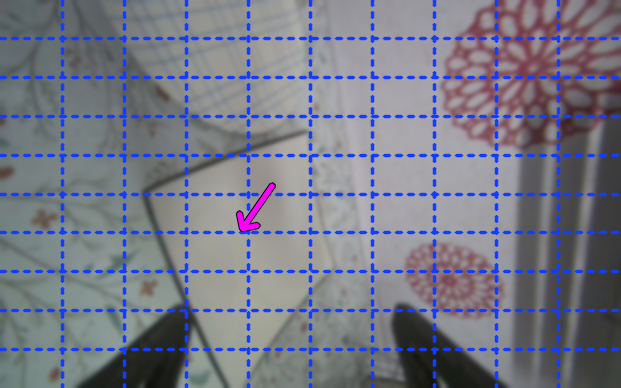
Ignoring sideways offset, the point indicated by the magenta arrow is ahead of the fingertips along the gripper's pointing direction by 6 in.
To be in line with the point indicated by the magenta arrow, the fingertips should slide 2 in left.
